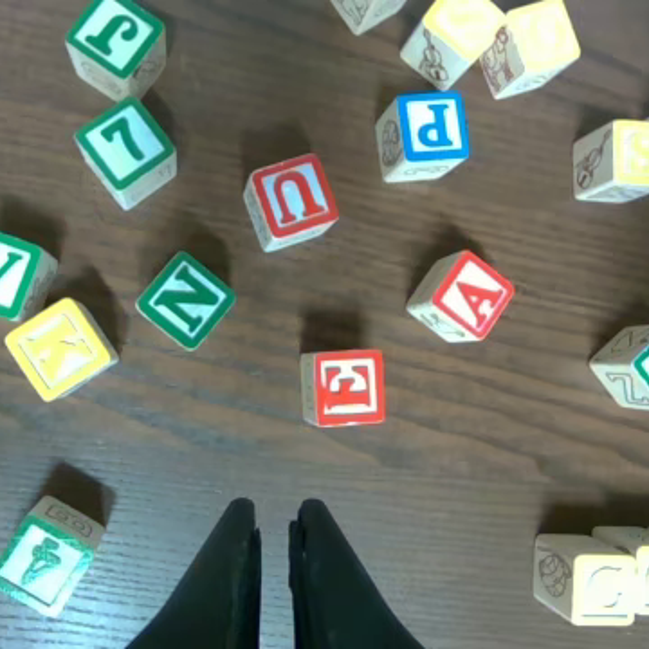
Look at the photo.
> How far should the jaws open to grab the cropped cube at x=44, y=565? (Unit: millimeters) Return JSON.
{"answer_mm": 29}
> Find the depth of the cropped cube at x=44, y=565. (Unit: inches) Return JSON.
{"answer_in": 8.6}
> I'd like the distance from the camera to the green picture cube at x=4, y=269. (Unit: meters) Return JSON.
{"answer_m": 0.223}
